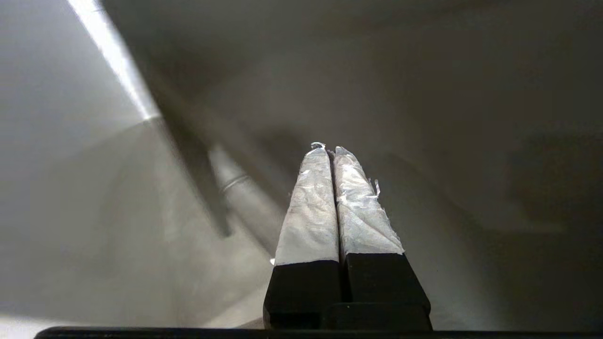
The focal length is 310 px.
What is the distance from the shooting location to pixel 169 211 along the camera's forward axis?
77.6cm

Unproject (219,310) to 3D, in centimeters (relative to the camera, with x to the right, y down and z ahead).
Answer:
(-17.6, 29.7, 65.7)

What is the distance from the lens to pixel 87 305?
0.36m

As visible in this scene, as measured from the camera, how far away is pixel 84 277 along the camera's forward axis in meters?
0.37

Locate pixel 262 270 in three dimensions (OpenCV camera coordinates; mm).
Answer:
(-90, 230, 713)

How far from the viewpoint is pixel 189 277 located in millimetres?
691

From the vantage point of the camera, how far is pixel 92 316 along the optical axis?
1.195 ft

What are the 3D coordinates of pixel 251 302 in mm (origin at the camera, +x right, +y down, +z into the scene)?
(-109, 287, 671)

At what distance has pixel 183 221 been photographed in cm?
76.0

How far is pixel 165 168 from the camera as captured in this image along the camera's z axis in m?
0.83

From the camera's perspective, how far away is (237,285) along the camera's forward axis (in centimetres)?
68.8

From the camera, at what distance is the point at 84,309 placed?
0.35 metres
